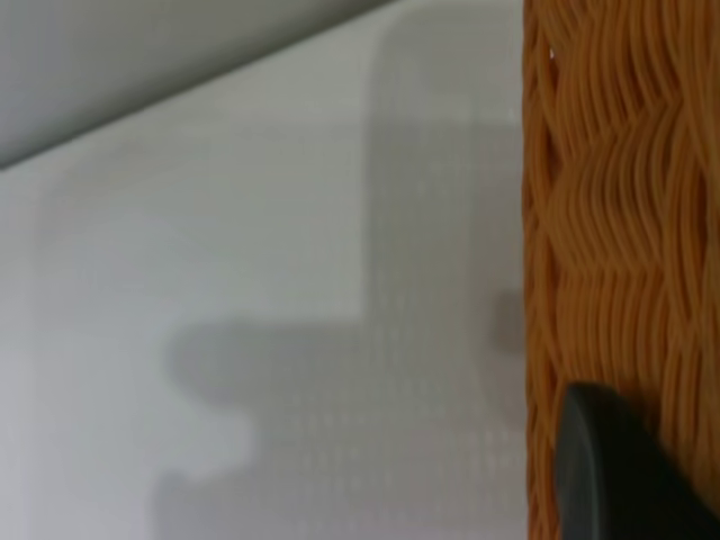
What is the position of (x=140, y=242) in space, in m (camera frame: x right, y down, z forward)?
(-0.096, -0.015, 0.291)

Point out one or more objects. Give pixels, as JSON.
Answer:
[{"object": "orange weave", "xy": [613, 225]}]

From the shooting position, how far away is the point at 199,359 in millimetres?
283

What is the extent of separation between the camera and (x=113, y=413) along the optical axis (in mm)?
277

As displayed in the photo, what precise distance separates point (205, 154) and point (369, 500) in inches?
6.35

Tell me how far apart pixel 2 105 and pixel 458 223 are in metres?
0.198

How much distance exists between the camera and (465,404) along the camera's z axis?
28.5 cm

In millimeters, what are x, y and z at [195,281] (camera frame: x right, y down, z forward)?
(-72, 1, 289)

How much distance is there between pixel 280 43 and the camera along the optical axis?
1.045 feet

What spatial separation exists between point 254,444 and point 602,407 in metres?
0.189

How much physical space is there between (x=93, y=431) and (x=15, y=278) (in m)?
0.071

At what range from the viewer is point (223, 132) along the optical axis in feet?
0.996

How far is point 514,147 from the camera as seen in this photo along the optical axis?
30.8cm

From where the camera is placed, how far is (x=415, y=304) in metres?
0.293

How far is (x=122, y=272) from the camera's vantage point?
0.945 feet
